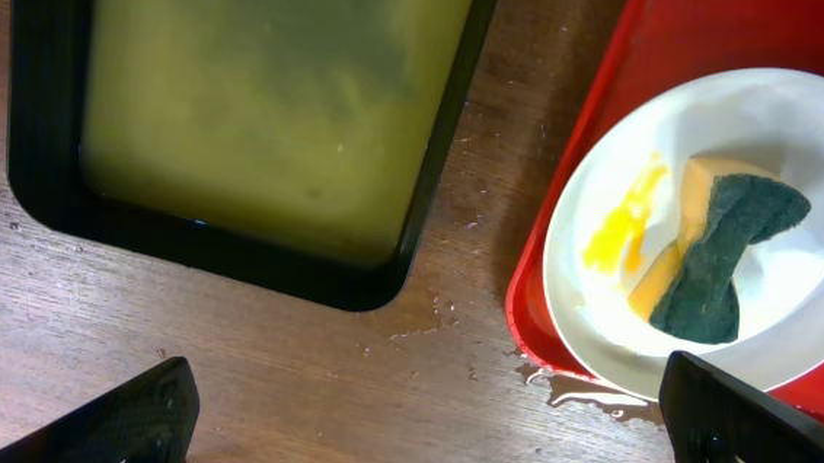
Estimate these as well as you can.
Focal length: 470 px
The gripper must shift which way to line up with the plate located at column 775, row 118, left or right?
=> Right for the plate located at column 775, row 118.
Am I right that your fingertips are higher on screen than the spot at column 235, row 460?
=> Yes.
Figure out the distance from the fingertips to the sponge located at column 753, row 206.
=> 201 mm, roughly.
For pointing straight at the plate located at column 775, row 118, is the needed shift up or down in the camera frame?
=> Up, in its own frame.
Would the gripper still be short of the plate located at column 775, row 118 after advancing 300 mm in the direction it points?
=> No.
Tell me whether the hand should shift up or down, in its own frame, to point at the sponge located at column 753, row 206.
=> Move the gripper down.
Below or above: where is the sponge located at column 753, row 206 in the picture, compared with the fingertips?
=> The sponge located at column 753, row 206 appears above the fingertips in the picture.
